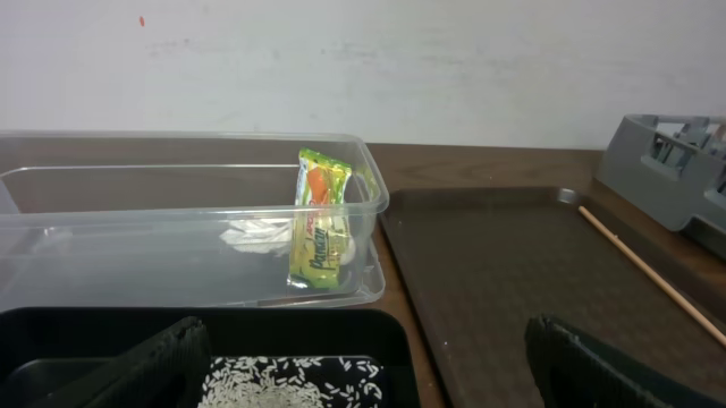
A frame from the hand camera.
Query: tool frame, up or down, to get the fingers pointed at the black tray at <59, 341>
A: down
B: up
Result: A
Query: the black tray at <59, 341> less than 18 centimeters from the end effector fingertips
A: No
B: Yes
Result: A
